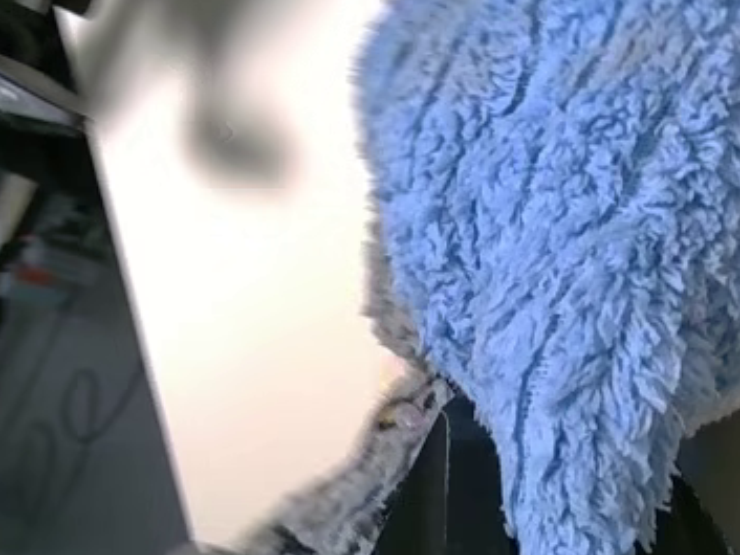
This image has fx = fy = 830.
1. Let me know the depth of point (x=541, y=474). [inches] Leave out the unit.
3.0
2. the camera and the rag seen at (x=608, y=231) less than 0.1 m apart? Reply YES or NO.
YES
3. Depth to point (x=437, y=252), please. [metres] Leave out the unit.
0.098
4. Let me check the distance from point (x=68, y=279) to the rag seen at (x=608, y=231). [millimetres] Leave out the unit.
2332
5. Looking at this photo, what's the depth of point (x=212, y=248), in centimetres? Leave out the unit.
26.0
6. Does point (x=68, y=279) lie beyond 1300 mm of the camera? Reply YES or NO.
YES
